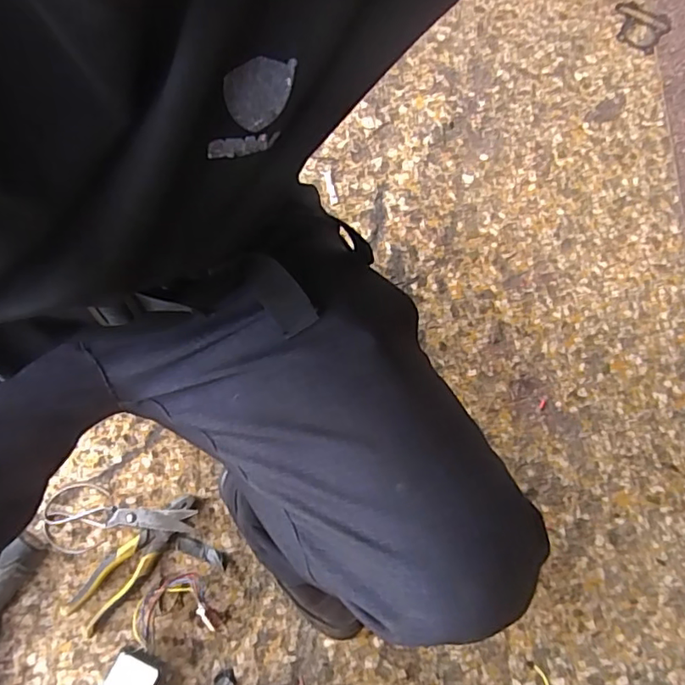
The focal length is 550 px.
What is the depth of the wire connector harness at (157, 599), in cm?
68.4
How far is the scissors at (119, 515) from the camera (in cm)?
72.4
